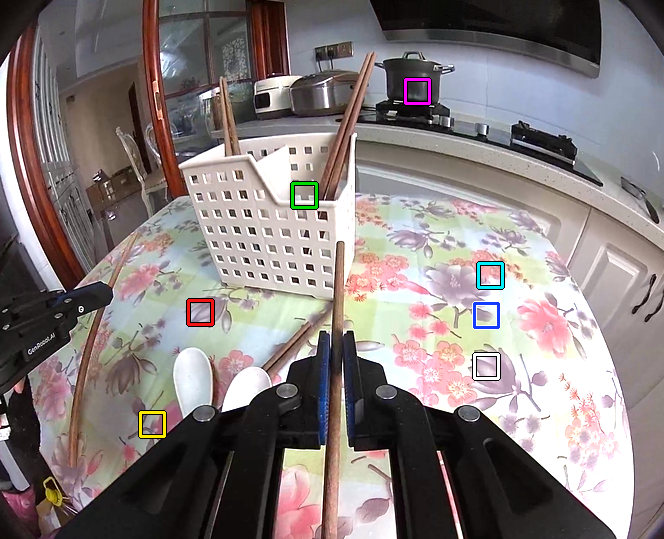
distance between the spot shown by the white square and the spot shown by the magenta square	84.4 centimetres
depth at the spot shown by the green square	28.0 centimetres
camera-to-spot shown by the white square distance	18.9 centimetres
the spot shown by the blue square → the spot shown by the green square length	23.1 centimetres
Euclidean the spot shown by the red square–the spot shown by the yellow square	13.5 centimetres
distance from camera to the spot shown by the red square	26.3 centimetres
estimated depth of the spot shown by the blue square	23.4 centimetres
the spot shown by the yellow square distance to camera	15.8 centimetres
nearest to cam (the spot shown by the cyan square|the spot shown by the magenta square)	the spot shown by the cyan square
